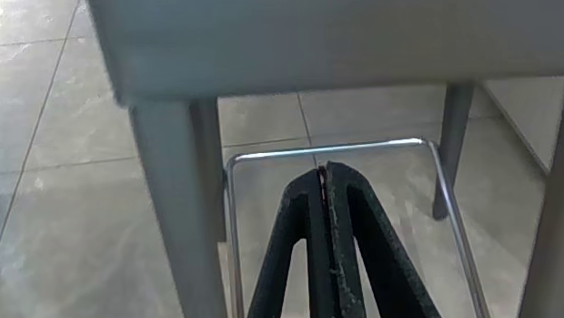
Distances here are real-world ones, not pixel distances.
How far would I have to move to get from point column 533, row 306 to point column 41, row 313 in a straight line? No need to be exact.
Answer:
approximately 72 cm
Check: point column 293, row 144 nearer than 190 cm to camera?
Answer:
yes
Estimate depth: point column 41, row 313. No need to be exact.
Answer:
approximately 90 cm
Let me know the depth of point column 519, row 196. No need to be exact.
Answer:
approximately 104 cm
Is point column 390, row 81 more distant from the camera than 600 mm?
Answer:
no
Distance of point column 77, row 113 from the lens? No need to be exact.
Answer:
approximately 135 cm
